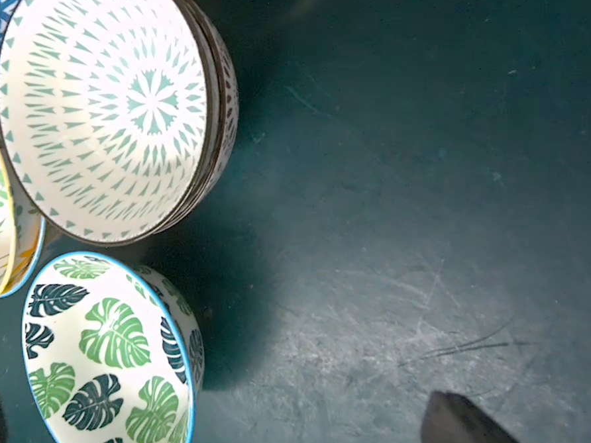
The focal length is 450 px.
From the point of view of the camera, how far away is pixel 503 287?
8.56 inches

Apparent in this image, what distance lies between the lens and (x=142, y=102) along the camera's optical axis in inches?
8.95

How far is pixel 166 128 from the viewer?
226 millimetres

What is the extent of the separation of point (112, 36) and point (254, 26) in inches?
2.96

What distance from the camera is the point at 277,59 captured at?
22.8 centimetres

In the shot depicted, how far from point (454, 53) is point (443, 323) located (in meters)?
0.112

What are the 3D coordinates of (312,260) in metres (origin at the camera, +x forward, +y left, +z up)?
(0.242, -0.006, -0.018)

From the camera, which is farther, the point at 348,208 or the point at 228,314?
the point at 228,314

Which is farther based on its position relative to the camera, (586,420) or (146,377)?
(146,377)

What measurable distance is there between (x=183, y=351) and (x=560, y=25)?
196 millimetres

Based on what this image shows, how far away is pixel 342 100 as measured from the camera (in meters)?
0.222

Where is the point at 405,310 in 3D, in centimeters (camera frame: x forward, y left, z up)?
(23.2, -4.8, -3.7)

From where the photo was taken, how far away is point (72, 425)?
0.250 metres

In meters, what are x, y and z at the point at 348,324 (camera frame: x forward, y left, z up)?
(0.242, -0.023, -0.047)

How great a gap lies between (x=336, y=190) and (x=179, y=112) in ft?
0.287

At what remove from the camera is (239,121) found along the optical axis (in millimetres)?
240

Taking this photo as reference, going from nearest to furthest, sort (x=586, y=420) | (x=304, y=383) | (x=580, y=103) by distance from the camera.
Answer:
(x=580, y=103) → (x=586, y=420) → (x=304, y=383)

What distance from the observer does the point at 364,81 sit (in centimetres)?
21.8

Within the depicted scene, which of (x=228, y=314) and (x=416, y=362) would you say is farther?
(x=228, y=314)

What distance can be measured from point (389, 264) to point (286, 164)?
66 millimetres

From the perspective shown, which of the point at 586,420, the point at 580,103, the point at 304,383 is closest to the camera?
the point at 580,103

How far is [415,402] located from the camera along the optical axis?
0.783ft
